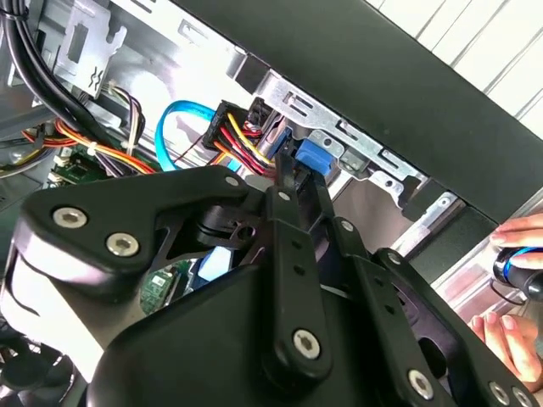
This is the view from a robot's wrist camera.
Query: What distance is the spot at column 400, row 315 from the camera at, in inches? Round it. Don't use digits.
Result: three inches
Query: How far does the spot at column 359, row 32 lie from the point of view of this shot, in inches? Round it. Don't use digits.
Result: five inches
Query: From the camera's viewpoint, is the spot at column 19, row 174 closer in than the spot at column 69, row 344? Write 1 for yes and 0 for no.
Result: 0
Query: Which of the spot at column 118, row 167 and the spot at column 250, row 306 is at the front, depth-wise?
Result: the spot at column 250, row 306
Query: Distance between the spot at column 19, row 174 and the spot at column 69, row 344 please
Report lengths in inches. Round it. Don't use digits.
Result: fourteen inches
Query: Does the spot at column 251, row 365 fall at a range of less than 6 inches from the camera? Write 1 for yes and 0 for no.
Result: 1
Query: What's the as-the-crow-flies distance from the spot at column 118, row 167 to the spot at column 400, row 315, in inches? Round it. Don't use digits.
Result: nine inches
